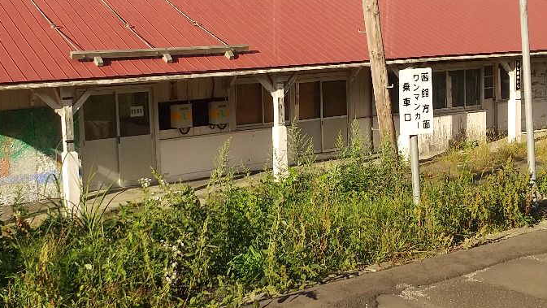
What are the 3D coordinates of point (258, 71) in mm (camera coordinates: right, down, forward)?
(-264, -1475, 12991)

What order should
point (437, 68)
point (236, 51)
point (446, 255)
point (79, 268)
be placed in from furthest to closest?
point (437, 68), point (236, 51), point (446, 255), point (79, 268)

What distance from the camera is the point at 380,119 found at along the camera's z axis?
1158cm

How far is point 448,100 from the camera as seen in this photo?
1845cm

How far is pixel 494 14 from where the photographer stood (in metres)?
19.7

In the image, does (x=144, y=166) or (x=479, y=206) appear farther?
(x=144, y=166)

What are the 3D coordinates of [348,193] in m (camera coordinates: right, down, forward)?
(0.90, 0.47, 9.00)

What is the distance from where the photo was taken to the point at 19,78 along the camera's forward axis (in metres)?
10.7

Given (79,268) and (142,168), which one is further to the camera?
(142,168)

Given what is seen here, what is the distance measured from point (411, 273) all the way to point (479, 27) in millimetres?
12429

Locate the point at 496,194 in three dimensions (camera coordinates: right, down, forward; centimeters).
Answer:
(274, 50, 931)

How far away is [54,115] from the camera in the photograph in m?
12.4

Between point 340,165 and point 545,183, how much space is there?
135 inches

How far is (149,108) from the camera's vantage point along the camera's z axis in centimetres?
1384

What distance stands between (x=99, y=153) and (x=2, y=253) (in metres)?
7.16

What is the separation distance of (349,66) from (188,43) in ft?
10.7

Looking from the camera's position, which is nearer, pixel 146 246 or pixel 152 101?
pixel 146 246

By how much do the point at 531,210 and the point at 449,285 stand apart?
320 centimetres

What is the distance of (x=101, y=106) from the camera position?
13.3 meters

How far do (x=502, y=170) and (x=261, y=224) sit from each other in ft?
13.4

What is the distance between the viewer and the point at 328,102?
54.6ft

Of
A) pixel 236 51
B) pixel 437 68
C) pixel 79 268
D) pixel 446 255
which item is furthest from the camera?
pixel 437 68

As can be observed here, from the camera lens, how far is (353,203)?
843 cm
